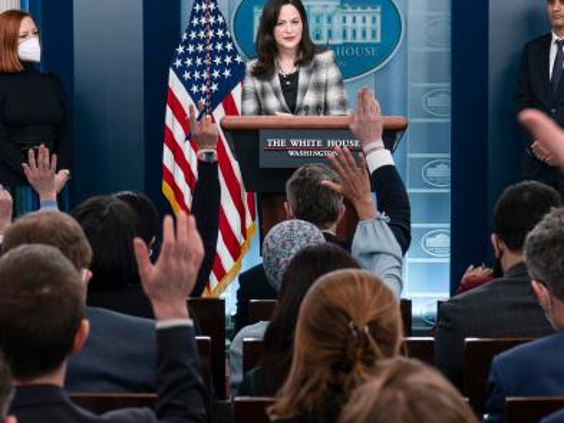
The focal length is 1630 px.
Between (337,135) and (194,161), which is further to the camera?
(194,161)

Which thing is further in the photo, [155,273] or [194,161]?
[194,161]

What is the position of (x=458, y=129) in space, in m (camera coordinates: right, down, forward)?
(1.09, -0.50, 10.08)

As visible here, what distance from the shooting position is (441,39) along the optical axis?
1066 cm

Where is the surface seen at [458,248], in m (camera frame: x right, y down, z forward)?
(1.09, 0.23, 10.07)

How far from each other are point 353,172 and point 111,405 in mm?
1669

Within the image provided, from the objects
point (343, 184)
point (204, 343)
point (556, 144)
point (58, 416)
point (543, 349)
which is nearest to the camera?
point (556, 144)

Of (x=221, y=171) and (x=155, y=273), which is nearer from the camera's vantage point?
(x=155, y=273)

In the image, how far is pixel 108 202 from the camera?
5.04 m

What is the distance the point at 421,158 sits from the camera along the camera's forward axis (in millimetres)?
10741

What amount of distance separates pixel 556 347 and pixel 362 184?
60.4 inches

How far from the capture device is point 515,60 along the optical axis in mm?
9884

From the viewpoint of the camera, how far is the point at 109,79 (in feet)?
33.4

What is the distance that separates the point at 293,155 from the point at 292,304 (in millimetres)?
3318

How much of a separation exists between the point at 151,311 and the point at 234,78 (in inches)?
172

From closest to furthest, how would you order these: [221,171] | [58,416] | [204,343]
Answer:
[58,416], [204,343], [221,171]

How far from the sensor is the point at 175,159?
9.09 meters

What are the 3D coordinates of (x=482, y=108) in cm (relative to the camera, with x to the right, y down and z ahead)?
(123, -63, 999)

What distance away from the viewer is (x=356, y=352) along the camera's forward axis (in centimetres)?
307

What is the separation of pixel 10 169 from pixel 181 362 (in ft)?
20.6

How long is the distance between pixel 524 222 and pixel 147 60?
18.3ft

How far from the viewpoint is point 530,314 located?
4615mm

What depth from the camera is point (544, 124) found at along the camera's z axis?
1.25 meters
